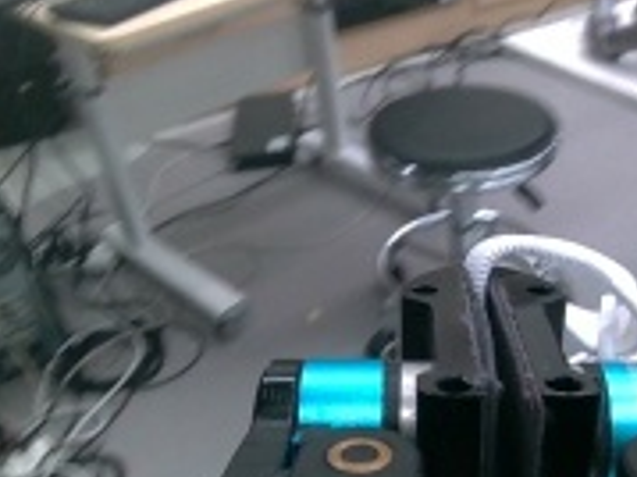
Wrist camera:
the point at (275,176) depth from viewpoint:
2.18 meters.
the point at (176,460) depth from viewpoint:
1.33 meters.
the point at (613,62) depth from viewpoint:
2.46 meters.
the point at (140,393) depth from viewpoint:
1.49 meters.
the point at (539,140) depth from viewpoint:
1.21 meters.
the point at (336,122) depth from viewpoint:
2.05 meters.
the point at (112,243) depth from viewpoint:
1.92 meters.
